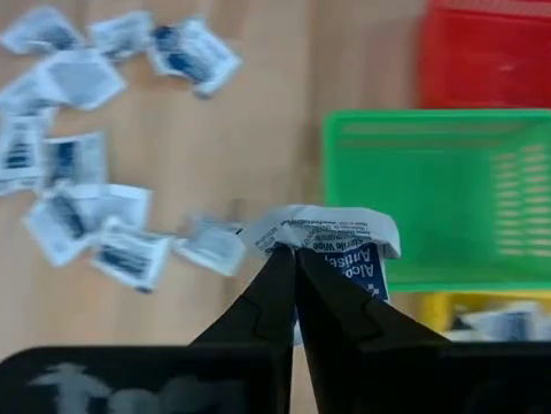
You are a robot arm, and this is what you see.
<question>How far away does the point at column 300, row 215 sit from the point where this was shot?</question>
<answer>113 mm</answer>
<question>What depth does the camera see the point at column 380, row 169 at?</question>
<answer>293 mm</answer>
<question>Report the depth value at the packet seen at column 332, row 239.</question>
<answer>115 mm</answer>
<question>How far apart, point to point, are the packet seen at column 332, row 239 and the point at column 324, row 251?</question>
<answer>5 mm</answer>
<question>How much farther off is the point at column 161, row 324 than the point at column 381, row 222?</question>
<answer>179 mm</answer>
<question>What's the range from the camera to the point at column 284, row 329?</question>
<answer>64 mm</answer>
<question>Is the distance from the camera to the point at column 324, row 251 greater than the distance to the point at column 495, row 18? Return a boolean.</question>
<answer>False</answer>
